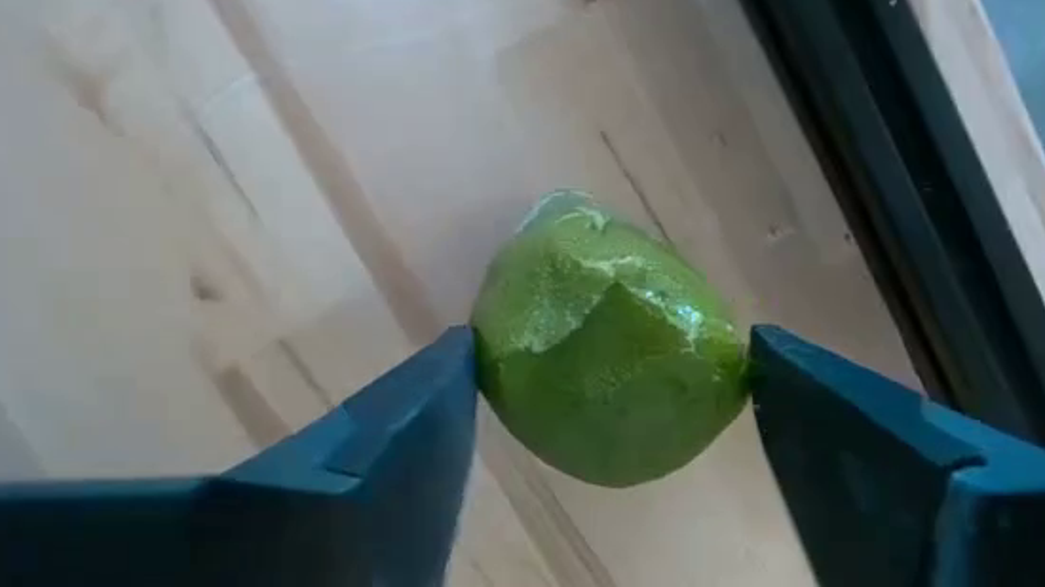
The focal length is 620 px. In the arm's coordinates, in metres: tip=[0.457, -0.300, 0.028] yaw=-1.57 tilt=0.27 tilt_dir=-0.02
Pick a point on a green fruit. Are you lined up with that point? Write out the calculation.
Green fruit: pixel (607, 350)
Where the gripper would land: (626, 350)
Offset right in the image ~ -0.005 m
Offset up in the image ~ 0.003 m
Image right, in the arm's axes = (cos(yaw), sin(yaw)) = (cos(-1.57), sin(-1.57)) = (0.001, -1.000)
Image up, in the arm's axes = (-sin(yaw), cos(yaw)) = (1.000, 0.001)
Move = offset right * image right + offset up * image up = -0.005 * (0.001, -1.000) + 0.003 * (1.000, 0.001) = (0.003, 0.005) m
Target = tip + move = (0.457, -0.300) + (0.003, 0.005) = (0.460, -0.295) m
Distance to move = sqrt(0.003**2 + 0.005**2) = 0.006 m
Lined up (within 0.02 m)? 0.006 < 0.02, so yes
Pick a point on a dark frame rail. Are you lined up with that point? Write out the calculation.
Dark frame rail: pixel (897, 152)
Where the gripper would land: (626, 350)
Offset right in the image ~ 0.050 m
Offset up in the image ~ 0.035 m
Image right, in the arm's axes = (cos(yaw), sin(yaw)) = (cos(-1.57), sin(-1.57)) = (0.001, -1.000)
Image up, in the arm's axes = (-sin(yaw), cos(yaw)) = (1.000, 0.001)
Move = offset right * image right + offset up * image up = 0.050 * (0.001, -1.000) + 0.035 * (1.000, 0.001) = (0.035, -0.050) m
Target = tip + move = (0.457, -0.300) + (0.035, -0.050) = (0.492, -0.350) m
Distance to move = sqrt(0.035**2 + (-0.050)**2) = 0.061 m
Lined up (within 0.02 m)? 0.061 >= 0.02, so no
